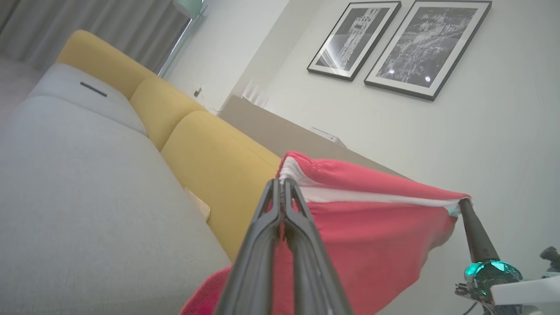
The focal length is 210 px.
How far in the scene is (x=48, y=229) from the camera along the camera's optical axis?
35.8 cm

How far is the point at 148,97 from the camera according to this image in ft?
5.864

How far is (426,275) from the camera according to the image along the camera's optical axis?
2.644 ft

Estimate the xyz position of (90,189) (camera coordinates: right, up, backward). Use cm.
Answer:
(-46.6, -5.5, -50.7)

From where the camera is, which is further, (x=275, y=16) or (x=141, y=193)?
(x=275, y=16)

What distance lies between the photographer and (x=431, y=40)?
115.8cm

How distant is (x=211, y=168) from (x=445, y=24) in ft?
4.862

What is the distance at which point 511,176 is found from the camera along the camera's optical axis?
31.19 inches

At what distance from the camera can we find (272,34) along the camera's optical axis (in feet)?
5.540

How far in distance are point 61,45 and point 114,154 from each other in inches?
107.78

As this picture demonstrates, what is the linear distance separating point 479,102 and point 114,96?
2.275 metres

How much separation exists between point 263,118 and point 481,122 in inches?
43.58

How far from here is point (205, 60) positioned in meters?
2.181

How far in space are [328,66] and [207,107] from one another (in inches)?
40.87

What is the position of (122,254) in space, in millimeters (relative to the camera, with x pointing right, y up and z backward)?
(-313, -173, -413)

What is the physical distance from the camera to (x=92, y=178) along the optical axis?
547mm

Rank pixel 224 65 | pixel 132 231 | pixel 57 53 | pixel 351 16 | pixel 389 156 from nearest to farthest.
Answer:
pixel 132 231 → pixel 389 156 → pixel 351 16 → pixel 224 65 → pixel 57 53

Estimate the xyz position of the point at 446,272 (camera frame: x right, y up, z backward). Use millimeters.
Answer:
(630, -400, -784)

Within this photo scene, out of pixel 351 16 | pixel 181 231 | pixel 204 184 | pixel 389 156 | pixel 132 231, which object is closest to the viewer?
pixel 132 231

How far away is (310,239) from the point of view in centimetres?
7.1

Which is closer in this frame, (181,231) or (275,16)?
(181,231)

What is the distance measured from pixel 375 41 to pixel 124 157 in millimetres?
1556
